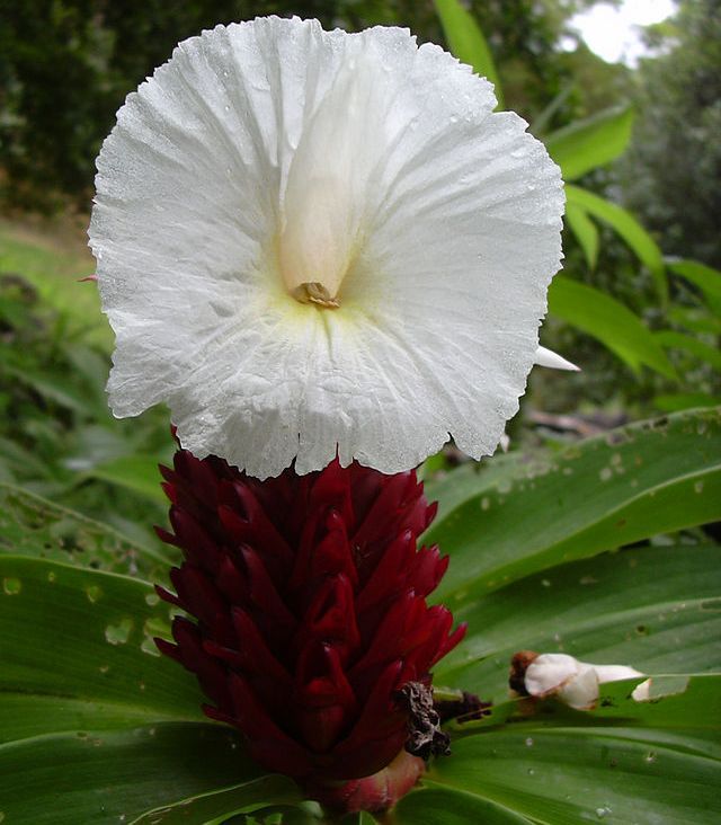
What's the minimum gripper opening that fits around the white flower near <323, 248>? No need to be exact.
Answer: around 8 centimeters
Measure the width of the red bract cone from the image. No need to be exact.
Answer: around 6 centimeters
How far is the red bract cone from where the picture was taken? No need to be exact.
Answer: around 27 centimeters
